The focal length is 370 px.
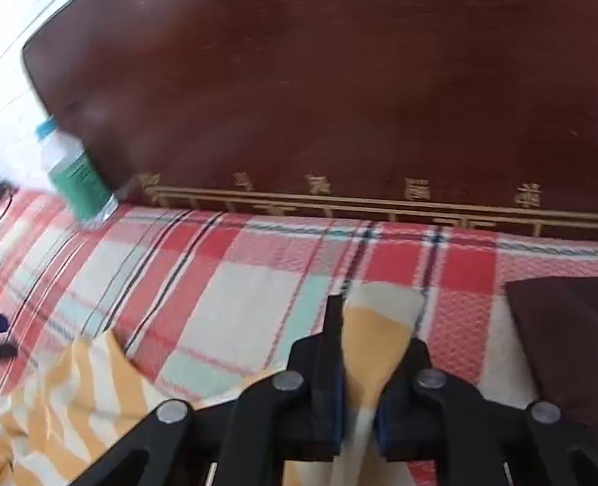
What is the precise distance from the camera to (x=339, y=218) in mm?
253

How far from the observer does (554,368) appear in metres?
0.114

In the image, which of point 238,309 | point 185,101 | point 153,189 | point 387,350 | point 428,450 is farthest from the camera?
point 153,189

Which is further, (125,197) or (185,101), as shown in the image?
(125,197)

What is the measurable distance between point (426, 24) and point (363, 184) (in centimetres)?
12.2

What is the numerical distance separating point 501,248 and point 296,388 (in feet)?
0.508

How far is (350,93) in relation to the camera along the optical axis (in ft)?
0.695

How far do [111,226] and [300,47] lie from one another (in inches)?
10.79

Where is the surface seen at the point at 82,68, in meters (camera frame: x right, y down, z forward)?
(-0.228, -0.166, 0.302)

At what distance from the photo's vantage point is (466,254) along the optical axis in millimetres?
189

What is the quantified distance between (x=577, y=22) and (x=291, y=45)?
0.162 metres

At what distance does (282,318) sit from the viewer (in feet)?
0.693

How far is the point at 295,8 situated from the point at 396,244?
151 millimetres

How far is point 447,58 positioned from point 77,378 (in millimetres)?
321

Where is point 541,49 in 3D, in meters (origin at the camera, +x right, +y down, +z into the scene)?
(0.117, -0.095, 0.137)

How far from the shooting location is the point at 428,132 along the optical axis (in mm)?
207

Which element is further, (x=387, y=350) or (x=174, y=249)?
(x=174, y=249)

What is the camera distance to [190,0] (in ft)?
0.666

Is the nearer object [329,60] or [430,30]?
[430,30]

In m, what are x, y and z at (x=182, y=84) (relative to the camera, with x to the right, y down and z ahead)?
(-0.096, -0.121, 0.265)

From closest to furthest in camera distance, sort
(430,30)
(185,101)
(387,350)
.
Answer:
(387,350) < (430,30) < (185,101)

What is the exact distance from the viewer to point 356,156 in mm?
245

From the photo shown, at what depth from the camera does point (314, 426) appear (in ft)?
0.233
